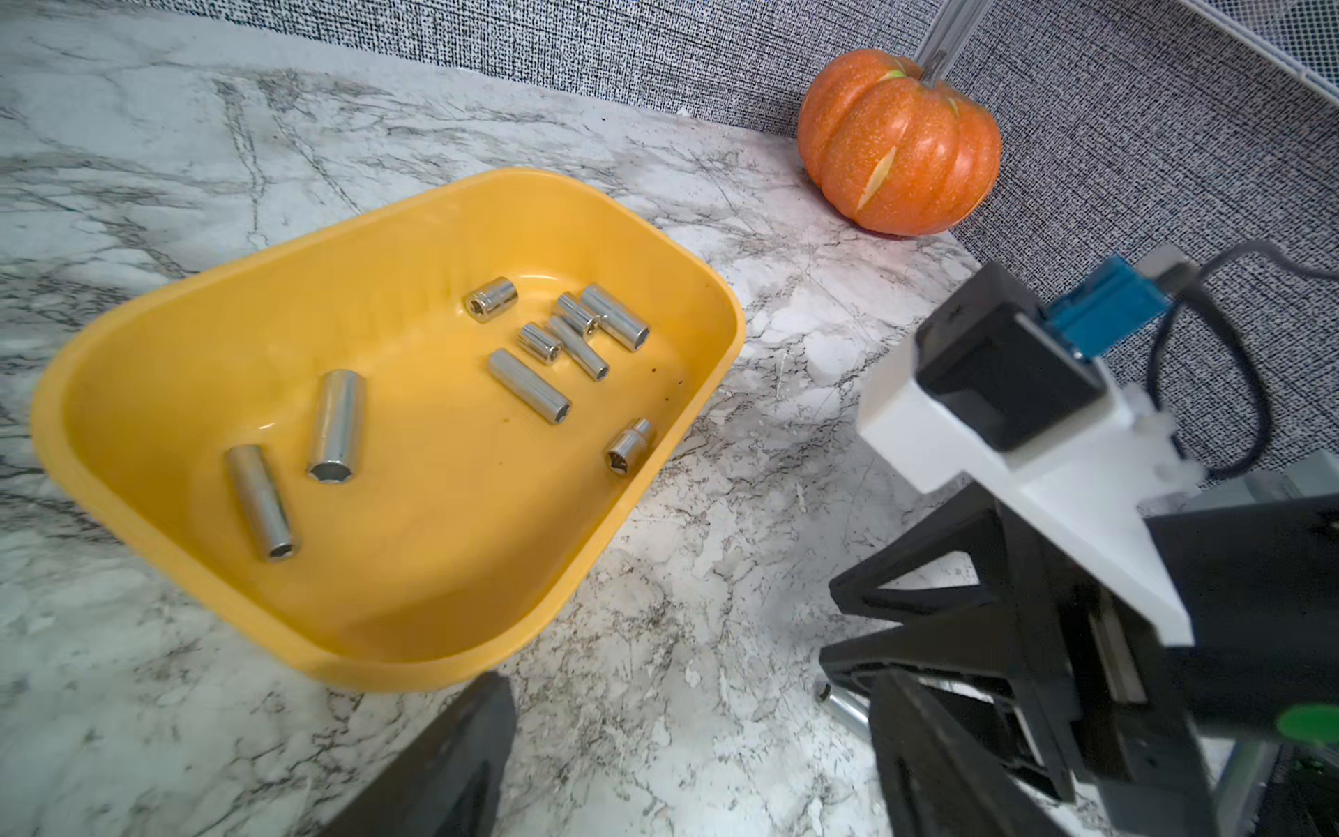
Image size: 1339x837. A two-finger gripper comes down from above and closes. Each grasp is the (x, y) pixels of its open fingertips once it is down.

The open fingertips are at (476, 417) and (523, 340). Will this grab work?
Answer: No

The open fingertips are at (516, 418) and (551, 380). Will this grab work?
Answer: Yes

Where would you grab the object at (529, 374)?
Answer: [[487, 423], [566, 373]]

